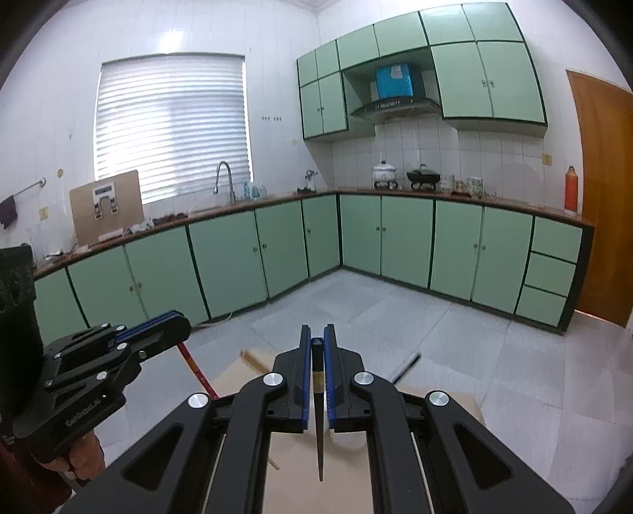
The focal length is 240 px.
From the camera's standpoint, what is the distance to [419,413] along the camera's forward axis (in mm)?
66

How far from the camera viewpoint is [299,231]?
193.7 cm

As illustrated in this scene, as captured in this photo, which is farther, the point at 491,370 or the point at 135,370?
the point at 491,370

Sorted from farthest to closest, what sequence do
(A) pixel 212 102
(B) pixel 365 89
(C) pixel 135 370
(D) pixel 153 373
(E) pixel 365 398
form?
1. (B) pixel 365 89
2. (A) pixel 212 102
3. (D) pixel 153 373
4. (C) pixel 135 370
5. (E) pixel 365 398

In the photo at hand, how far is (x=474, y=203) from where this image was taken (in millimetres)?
1292

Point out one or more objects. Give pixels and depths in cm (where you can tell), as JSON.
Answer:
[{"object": "sink tap", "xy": [232, 192], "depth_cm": 186.2}, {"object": "black chopstick", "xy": [318, 411]}, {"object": "red chopstick", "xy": [196, 370]}]

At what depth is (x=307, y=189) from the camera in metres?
2.09

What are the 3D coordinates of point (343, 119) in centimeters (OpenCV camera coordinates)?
(24.4, -136.1, 191.4)

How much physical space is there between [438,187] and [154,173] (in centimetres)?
225.2

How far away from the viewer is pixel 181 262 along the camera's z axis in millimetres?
1364

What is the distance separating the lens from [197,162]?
1.72 metres

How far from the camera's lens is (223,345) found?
4.599 ft

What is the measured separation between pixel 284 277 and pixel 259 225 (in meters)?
0.48

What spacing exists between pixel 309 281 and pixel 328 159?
149.8 cm

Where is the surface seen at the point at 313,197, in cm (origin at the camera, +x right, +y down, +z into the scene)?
(-2.5, -60.1, 198.5)

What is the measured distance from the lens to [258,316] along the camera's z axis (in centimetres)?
172.1

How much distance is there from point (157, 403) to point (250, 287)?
41.11 inches

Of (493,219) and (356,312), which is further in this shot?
(356,312)
